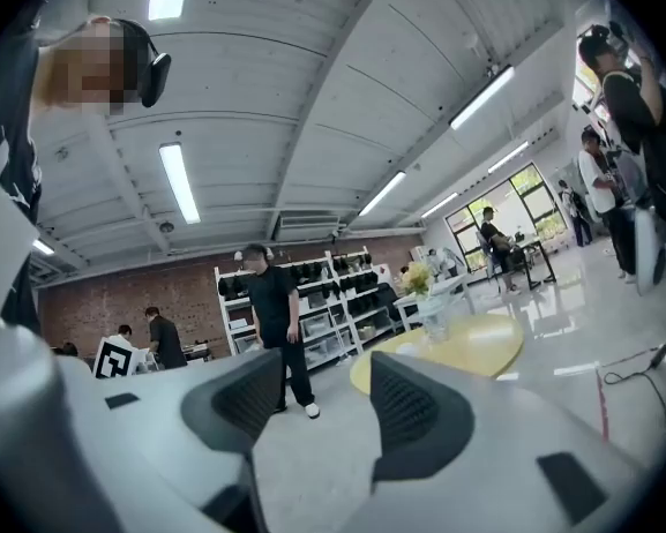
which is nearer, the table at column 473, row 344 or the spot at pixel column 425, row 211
The table at column 473, row 344

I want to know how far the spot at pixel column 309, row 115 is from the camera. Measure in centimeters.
139.6 centimeters

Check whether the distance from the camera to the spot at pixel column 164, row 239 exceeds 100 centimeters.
Yes

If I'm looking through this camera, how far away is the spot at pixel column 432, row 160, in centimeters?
295.8 centimeters

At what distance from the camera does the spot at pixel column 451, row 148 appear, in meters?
2.652 meters

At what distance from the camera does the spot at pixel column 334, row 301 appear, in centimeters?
310.7 centimeters

